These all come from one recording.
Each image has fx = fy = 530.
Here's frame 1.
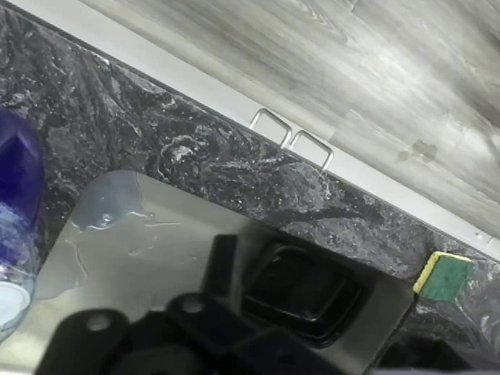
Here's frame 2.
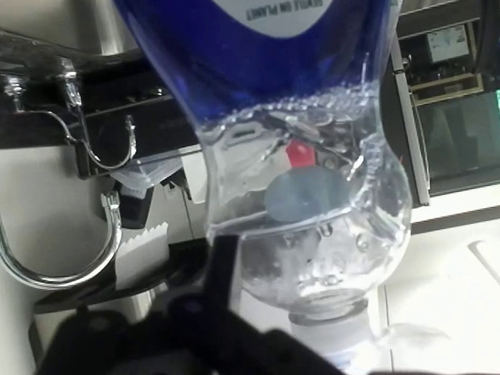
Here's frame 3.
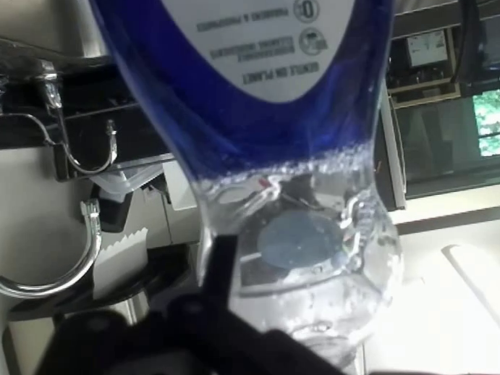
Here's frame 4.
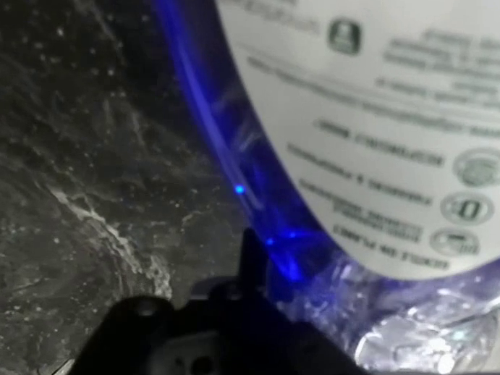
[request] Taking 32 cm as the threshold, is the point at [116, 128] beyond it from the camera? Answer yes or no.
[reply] No
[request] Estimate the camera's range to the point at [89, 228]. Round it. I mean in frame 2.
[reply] 95 cm
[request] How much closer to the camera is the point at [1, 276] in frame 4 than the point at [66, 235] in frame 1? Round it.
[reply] 36 cm
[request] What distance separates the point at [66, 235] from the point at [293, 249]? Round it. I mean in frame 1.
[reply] 41 cm
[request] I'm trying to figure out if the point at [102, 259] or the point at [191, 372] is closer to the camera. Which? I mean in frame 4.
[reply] The point at [191, 372]
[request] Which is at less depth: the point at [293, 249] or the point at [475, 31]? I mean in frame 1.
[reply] The point at [293, 249]
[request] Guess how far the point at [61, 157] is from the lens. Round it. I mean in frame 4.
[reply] 16 cm
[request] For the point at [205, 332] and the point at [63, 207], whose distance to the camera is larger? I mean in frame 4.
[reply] The point at [63, 207]
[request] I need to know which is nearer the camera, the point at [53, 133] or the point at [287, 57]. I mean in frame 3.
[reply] The point at [287, 57]
